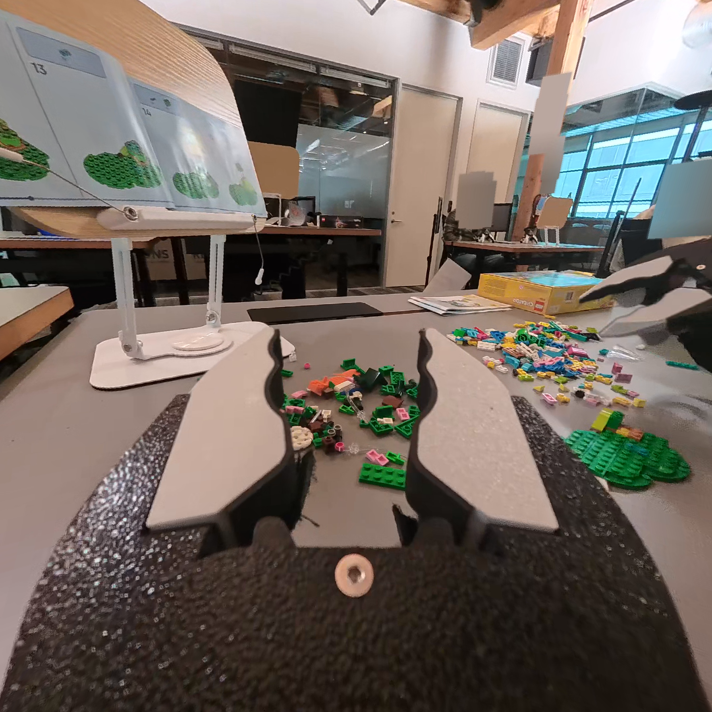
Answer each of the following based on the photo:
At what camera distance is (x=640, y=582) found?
0.176 ft

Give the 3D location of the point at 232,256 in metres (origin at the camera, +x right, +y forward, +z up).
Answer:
(-0.673, 1.709, 0.535)

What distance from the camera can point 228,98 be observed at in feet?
1.46

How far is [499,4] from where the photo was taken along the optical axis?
3492mm

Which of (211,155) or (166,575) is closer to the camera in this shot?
(166,575)

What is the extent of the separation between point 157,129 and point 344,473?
1.278 ft

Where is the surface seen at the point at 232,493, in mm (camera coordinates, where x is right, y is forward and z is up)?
(-25, 65, -28)

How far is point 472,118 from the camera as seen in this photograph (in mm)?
4248

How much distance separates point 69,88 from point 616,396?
59.1cm

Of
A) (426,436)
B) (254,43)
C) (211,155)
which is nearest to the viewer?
(426,436)

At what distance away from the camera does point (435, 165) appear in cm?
431.6

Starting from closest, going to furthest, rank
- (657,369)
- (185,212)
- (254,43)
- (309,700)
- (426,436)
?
(309,700)
(426,436)
(185,212)
(657,369)
(254,43)

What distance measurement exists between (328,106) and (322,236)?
270.7cm

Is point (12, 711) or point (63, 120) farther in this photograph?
point (63, 120)

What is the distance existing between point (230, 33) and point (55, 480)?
422.3 cm

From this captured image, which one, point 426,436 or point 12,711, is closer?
point 12,711

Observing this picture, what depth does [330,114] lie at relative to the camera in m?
3.58

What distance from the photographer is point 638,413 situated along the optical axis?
12.98 inches

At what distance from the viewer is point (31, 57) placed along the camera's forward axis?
9.00 inches

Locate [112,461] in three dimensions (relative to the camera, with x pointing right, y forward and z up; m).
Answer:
(-0.176, 0.228, -0.076)

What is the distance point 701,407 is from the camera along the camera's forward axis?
0.35m

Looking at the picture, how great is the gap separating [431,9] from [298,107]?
356.9 centimetres

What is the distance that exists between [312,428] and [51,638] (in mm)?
220
